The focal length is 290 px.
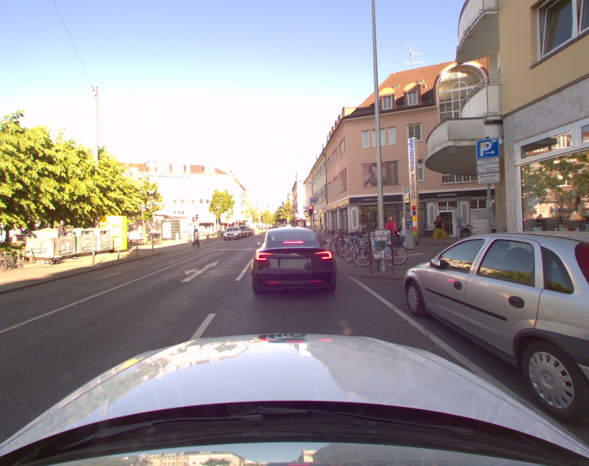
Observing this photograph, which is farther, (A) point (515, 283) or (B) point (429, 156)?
(B) point (429, 156)

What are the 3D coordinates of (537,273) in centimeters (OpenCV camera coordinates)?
(206, 33, 264)

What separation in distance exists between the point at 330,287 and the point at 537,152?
7.29 meters

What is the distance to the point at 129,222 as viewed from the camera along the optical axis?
21.5 meters

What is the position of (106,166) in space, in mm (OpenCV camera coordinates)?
(-13222, -4573, 19610)

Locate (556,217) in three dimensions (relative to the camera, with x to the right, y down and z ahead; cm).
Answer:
(728, -43, 862)

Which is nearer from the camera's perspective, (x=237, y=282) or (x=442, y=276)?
(x=442, y=276)

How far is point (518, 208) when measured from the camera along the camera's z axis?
8.53 meters

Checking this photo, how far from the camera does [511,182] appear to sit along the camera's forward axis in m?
8.67

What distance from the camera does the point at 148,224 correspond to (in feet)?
130

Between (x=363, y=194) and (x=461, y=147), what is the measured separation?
17955mm

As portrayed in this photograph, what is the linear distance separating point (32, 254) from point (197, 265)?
9011 millimetres

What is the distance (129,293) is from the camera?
6689 millimetres

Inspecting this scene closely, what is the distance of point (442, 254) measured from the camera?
4.23 meters

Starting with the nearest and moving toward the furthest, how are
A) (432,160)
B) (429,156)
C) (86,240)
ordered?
(429,156) → (432,160) → (86,240)

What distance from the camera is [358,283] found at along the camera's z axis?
7.49m

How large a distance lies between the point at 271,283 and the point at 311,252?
3.30 feet

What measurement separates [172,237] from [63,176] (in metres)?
22.2

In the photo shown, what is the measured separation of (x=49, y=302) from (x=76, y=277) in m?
4.45

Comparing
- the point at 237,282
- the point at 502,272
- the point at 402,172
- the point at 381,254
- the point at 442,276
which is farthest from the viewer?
the point at 402,172

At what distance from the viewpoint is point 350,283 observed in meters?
7.48

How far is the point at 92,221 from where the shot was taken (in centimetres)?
1751

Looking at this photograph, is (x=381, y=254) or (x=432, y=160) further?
(x=432, y=160)
